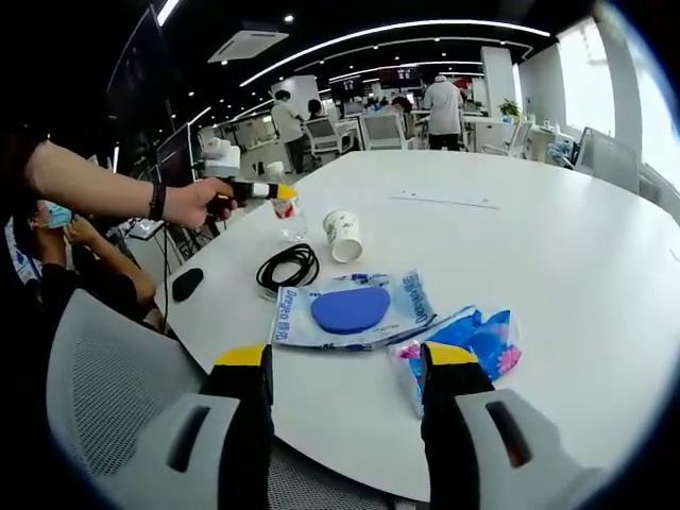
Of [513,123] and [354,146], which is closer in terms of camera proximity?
[513,123]

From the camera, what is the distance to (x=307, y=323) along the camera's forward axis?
28.9cm

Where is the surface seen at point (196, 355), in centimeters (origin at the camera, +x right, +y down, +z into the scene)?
(-23.3, 16.5, 27.1)

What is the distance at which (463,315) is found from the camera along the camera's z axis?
245mm

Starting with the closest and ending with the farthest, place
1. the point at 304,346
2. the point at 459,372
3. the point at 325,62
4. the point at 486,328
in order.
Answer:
1. the point at 459,372
2. the point at 486,328
3. the point at 304,346
4. the point at 325,62

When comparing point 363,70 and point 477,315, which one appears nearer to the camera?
point 477,315

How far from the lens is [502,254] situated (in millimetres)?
317

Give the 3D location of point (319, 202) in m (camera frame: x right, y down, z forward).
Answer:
(-0.071, -0.144, 0.650)

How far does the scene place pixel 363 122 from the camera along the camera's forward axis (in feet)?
7.296

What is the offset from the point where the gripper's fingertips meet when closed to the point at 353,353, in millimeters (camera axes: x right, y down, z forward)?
(0, 65, 120)

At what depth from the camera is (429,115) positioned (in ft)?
6.910

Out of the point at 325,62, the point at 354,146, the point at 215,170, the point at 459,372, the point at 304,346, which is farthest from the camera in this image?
the point at 325,62

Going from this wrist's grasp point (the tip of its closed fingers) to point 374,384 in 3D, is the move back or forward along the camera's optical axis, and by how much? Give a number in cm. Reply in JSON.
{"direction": "forward", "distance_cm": 8.2}

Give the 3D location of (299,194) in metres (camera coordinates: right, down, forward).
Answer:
(-0.151, -0.192, 0.742)

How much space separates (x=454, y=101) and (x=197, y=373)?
2.800 metres

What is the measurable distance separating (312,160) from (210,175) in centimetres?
317.6

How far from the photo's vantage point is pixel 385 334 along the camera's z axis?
250 mm

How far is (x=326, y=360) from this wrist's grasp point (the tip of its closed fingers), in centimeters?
14.3

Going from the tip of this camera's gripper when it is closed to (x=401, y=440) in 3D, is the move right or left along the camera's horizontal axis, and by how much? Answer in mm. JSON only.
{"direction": "right", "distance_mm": 43}

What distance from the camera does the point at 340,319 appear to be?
0.920 ft

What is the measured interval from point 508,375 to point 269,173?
0.506m

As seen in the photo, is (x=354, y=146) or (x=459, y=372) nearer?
(x=459, y=372)

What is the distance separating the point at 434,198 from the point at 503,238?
22.6cm

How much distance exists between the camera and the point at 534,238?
0.324 meters

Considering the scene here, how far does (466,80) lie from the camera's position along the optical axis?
351.0 cm

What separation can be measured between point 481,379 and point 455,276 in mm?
271

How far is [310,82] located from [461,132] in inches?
166.89
